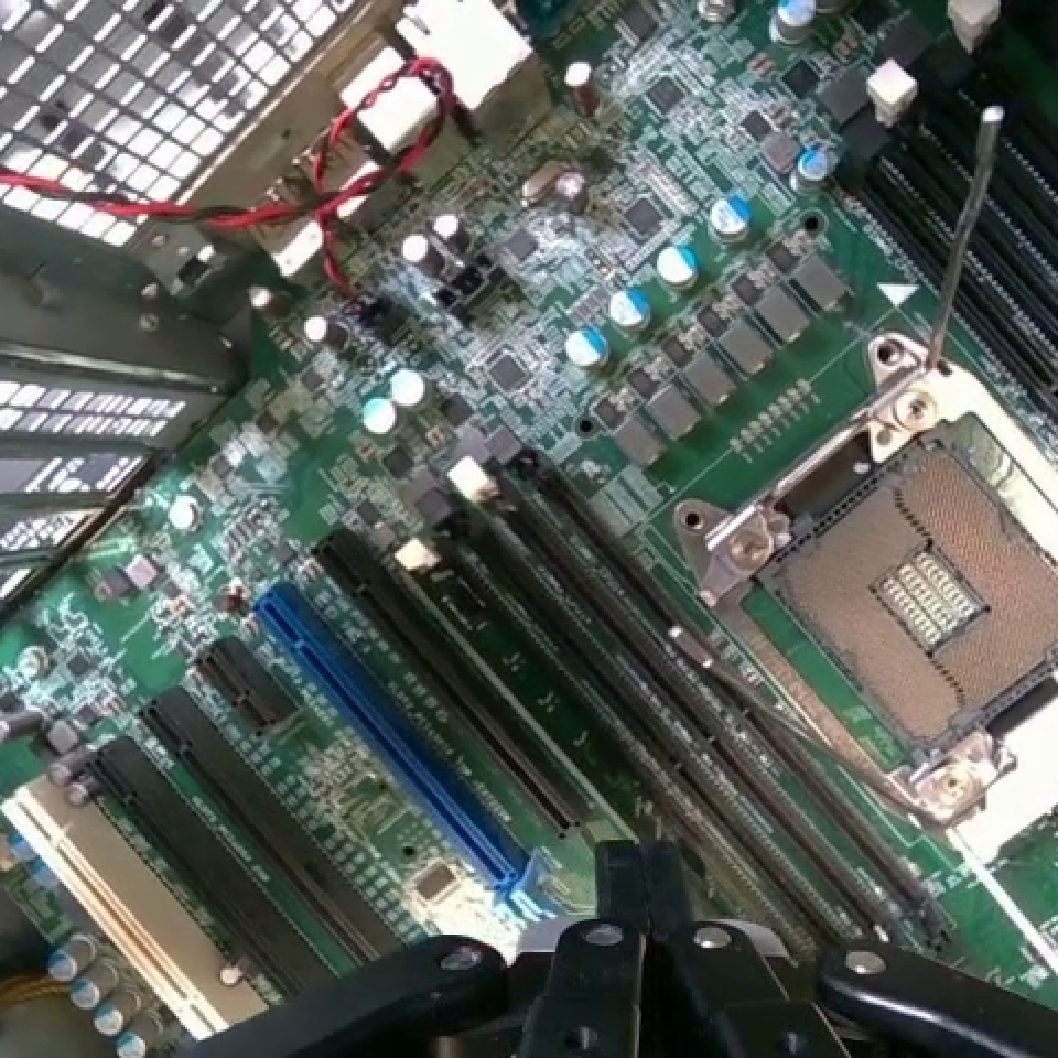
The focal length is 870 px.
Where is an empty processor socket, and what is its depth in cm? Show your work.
Pixel: (944, 598)
Endpoints: (846, 497), (1017, 699)
Apparent size = sqrt((1017 - 846)**2 + (699 - 497)**2) = 265 px
Real size ~ 5.9 cm
Distance = focal length * real size / apparent size = 870 * 5.9 / 265 = 19.4 cm
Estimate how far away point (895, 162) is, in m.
0.183
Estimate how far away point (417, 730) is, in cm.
21.4
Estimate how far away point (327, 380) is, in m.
0.209
